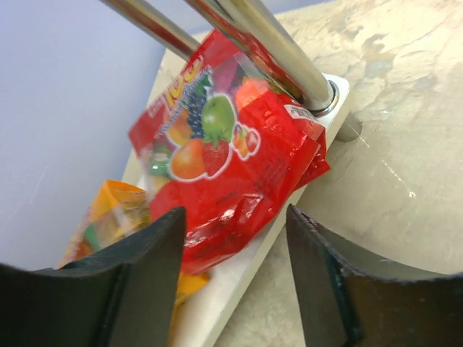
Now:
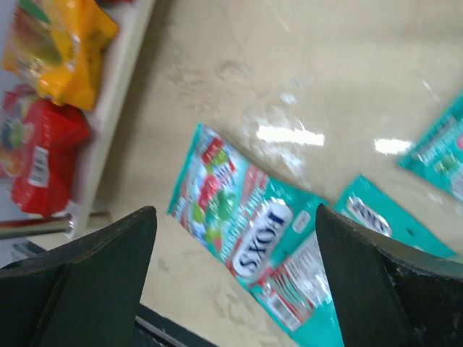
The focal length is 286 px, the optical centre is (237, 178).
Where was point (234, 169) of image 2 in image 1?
out of view
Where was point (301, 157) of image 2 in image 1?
out of view
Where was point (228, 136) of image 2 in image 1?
out of view
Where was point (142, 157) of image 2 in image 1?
out of view
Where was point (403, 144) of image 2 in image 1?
out of view
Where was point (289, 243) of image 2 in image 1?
out of view
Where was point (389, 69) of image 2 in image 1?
out of view
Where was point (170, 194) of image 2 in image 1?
out of view
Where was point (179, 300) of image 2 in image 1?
out of view
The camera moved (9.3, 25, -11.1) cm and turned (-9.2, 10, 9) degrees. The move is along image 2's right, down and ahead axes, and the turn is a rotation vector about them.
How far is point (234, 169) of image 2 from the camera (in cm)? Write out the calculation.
In image 1: out of view, so can't triangulate
Depth by eye ≈ 29.9 cm
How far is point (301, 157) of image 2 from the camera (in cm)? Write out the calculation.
In image 1: out of view, so can't triangulate
Depth by eye ≈ 30.4 cm
